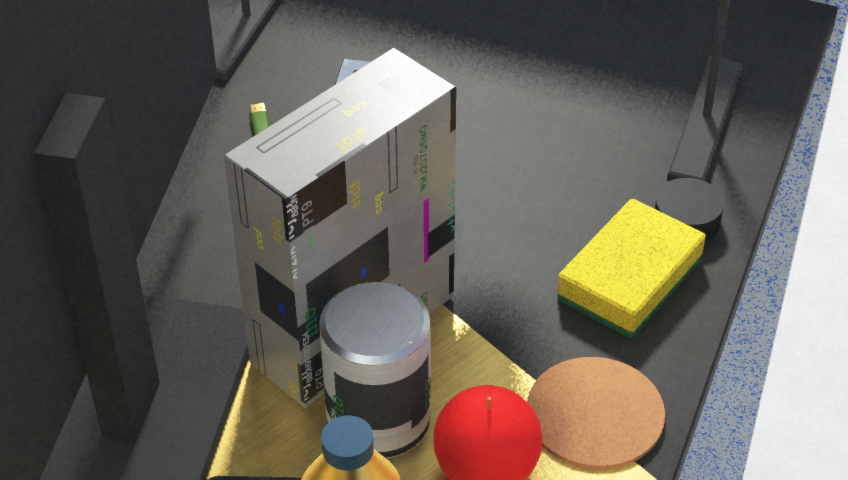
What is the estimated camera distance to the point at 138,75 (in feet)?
3.656

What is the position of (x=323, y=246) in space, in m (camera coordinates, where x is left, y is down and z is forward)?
(0.067, 0.004, 1.073)

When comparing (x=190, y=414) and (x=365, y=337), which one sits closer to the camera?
(x=365, y=337)

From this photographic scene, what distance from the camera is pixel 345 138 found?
3.462 ft

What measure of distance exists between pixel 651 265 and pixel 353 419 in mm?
364

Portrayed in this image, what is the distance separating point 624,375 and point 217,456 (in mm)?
299

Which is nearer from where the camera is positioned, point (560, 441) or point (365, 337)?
point (365, 337)

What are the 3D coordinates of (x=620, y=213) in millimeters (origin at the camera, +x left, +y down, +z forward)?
(-154, -21, 1265)

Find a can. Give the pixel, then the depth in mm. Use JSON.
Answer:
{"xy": [378, 363], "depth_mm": 1055}

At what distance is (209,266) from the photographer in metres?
1.267

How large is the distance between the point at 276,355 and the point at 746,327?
823mm

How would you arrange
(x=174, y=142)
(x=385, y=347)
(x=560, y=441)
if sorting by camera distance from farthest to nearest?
(x=174, y=142) → (x=560, y=441) → (x=385, y=347)

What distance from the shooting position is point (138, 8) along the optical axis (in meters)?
1.096

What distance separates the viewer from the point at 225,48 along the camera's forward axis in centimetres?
143.8

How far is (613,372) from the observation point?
118.2 cm

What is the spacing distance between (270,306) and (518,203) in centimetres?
28.1

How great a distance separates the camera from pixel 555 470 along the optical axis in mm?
1126

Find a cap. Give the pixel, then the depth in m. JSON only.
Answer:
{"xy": [692, 204], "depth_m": 1.281}

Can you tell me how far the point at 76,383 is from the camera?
1.073 metres
